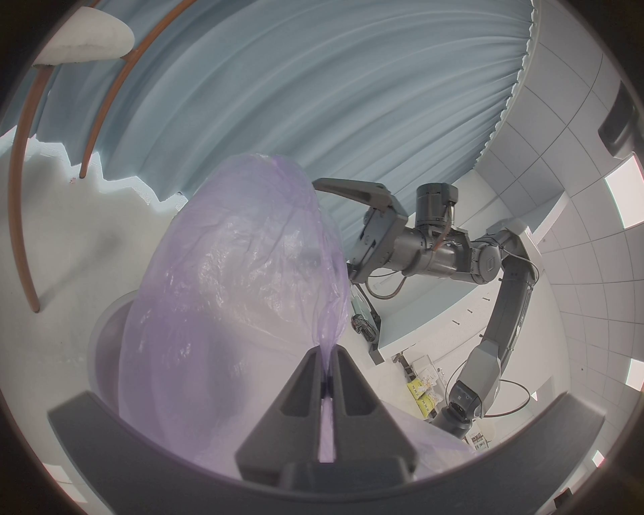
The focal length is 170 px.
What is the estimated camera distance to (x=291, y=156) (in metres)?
0.689

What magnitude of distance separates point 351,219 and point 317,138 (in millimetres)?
948

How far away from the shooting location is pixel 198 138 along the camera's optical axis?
39.5 centimetres

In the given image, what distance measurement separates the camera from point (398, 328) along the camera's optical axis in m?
1.625

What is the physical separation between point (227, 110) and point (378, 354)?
5.980 ft

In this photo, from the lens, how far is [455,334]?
2082mm

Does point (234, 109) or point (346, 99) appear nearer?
point (234, 109)

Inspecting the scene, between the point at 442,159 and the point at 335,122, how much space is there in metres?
1.326

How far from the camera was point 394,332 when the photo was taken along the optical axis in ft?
5.167

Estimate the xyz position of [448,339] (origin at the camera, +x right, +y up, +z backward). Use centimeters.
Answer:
(191.9, -122.4, -212.1)

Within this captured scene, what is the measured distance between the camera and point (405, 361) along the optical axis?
2.336 m

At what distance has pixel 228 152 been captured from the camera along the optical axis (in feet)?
1.753

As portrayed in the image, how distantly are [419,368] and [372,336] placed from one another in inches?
65.36

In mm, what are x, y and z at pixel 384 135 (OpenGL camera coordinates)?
(335, 663, -787)

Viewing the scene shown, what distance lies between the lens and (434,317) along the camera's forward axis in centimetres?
136.5

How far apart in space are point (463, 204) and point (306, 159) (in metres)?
2.572

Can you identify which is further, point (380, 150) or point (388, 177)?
point (388, 177)

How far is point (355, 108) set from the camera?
592 millimetres

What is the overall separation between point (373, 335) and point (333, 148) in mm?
1517

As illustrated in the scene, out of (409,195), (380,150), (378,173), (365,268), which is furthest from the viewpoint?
(409,195)

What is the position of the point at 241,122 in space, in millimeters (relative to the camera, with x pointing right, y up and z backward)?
(-289, 487, -489)

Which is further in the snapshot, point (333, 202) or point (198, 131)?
point (333, 202)

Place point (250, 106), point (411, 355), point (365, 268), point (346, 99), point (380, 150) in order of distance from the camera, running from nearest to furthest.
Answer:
1. point (365, 268)
2. point (250, 106)
3. point (346, 99)
4. point (380, 150)
5. point (411, 355)
